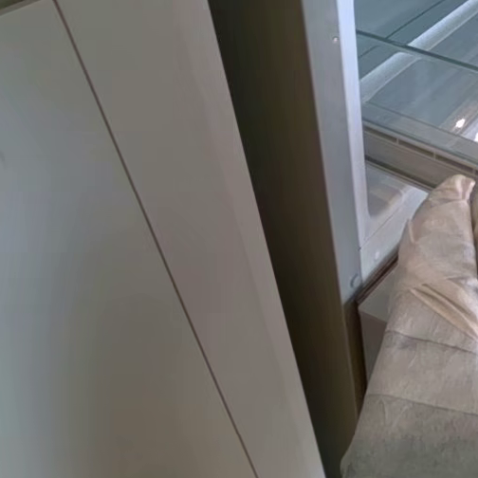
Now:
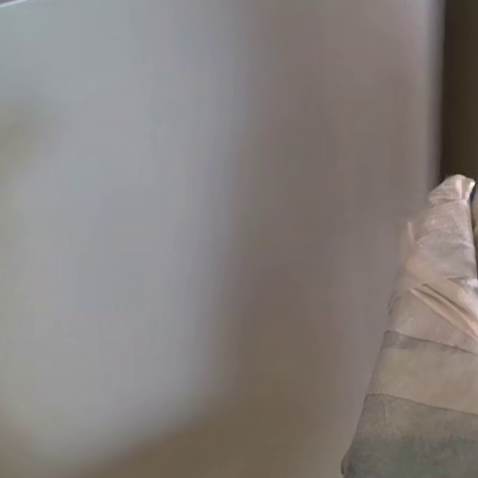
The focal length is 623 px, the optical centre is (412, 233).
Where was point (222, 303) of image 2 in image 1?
out of view
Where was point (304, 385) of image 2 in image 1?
out of view
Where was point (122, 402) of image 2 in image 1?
out of view
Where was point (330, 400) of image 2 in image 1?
out of view
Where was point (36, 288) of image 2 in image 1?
out of view
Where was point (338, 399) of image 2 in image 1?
out of view
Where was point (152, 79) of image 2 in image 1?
out of view
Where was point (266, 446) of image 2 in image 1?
out of view
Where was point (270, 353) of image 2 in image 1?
out of view
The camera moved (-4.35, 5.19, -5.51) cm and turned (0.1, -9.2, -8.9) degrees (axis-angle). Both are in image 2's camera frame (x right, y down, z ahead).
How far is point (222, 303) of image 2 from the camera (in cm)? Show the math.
Match in image 1: out of view, so can't triangulate
Depth by eye ~ 38.2 cm
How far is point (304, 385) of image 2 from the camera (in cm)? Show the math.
Match in image 1: out of view, so can't triangulate
Depth by eye ~ 49.8 cm
